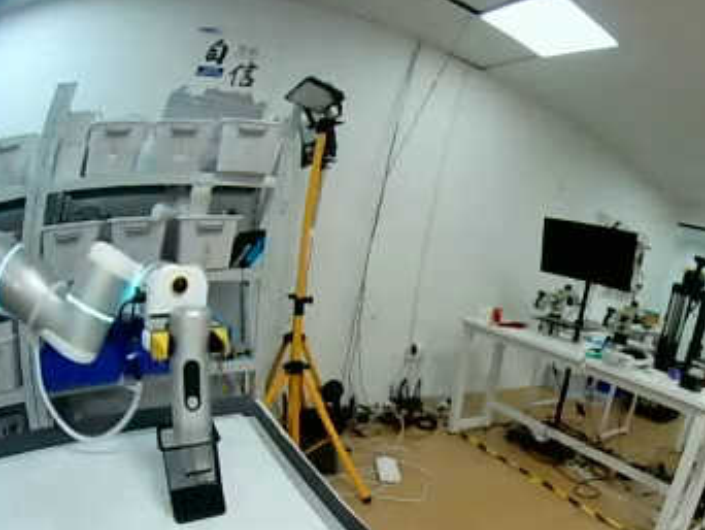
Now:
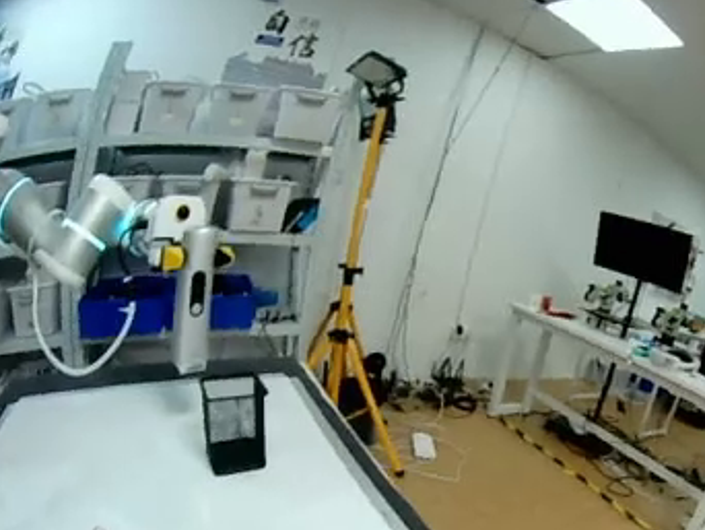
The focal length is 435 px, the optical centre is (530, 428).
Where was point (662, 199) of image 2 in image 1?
[606, 199]
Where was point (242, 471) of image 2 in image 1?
[204, 517]
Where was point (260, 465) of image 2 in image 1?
[221, 510]
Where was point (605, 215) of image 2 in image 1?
[549, 221]
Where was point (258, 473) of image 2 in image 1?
[220, 518]
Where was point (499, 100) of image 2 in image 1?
[438, 114]
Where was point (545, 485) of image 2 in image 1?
[511, 496]
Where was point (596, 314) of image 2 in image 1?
[548, 320]
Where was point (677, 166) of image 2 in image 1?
[618, 165]
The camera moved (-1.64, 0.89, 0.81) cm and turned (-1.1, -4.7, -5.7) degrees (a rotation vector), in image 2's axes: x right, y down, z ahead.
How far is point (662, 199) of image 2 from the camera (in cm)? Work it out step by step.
Same point in image 1: (606, 199)
Lens distortion: too large to triangulate
Depth by eye ≈ 392.8 cm
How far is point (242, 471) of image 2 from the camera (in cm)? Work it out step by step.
Same point in image 1: (204, 517)
Lens distortion: too large to triangulate
Depth by eye ≈ 42.8 cm
